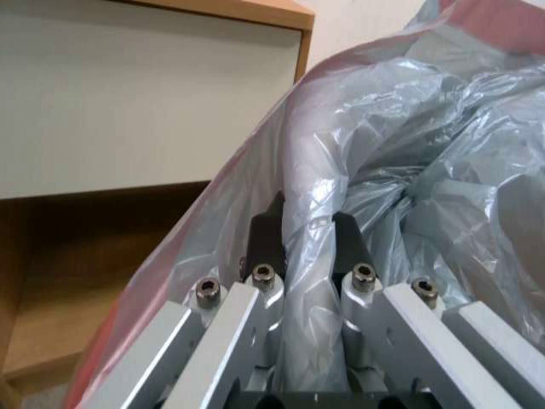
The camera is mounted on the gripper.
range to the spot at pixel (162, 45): 0.259 metres
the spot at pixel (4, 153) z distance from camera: 0.248 metres
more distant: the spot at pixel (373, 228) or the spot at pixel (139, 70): The spot at pixel (139, 70)
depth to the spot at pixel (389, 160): 0.143 metres
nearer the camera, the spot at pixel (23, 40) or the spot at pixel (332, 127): The spot at pixel (332, 127)
